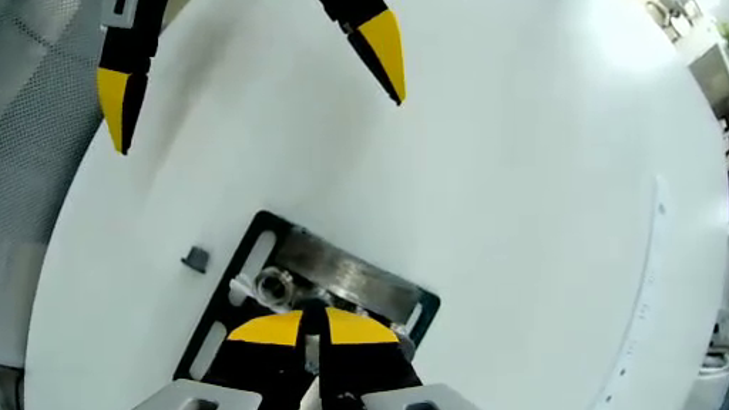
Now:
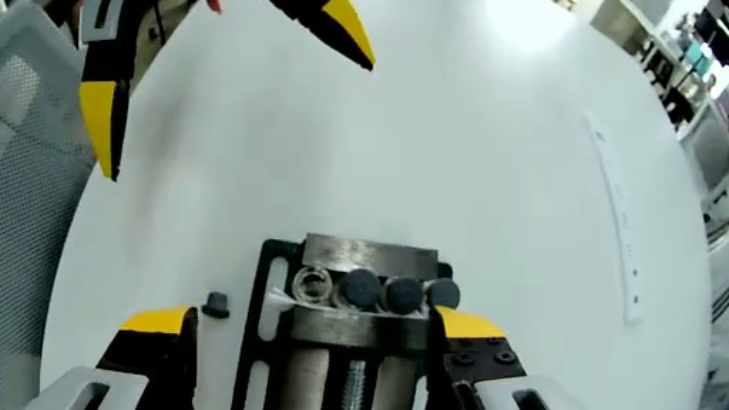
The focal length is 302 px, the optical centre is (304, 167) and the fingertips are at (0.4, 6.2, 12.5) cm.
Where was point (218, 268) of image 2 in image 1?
[212, 222]
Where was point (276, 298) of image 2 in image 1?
[239, 285]
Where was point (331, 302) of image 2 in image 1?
[291, 305]
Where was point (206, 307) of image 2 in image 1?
[188, 261]
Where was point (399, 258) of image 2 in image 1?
[378, 288]
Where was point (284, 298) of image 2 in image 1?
[246, 288]
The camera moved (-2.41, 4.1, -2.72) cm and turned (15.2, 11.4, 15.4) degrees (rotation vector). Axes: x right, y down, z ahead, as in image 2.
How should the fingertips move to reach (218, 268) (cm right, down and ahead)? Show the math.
Match in image 1: (212, 222)
Lens distortion: small
Corrected for the turn = (212, 222) rotated by (-15.2, -11.4, -15.4) degrees = (162, 357)
Parallax in y = 357 − 268 = 89 px
Pixels from centre = 357 − 167 = 190 px
Depth = (focal length × move down − pixels from centre × move ahead) / parallax = (302 × 4.1 − 190 × (-2.72)) / 89 = (1238.2 − (-516.8)) / 89 = 1755 / 89 = 19.7 cm
Right of the camera ≈ -6.0 cm
Down from the camera ≈ 7.1 cm
Offset = (right, down, depth) − fingertips = (-6.0, 7.1, 19.7) − (0.4, 6.2, 12.5) = (-6.4, 0.9, 7.2) cm
Between the fingers? no
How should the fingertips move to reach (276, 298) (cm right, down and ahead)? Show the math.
Match in image 1: (239, 285)
Lens distortion: small
Corrected for the turn = (239, 285) rotated by (-15.2, -11.4, -15.4) degrees = (211, 428)
Parallax in y = 428 − 298 = 130 px
Pixels from centre = 428 − 167 = 261 px
Depth = (focal length × move down − pixels from centre × move ahead) / parallax = (302 × 4.1 − 261 × (-2.72)) / 130 = (1238.2 − (-709.92)) / 130 = 1948.12 / 130 = 15.0 cm
Right of the camera ≈ -1.5 cm
Down from the camera ≈ 7.0 cm
Offset = (right, down, depth) − fingertips = (-1.5, 7.0, 15.0) − (0.4, 6.2, 12.5) = (-1.9, 0.8, 2.5) cm
Between the fingers? no
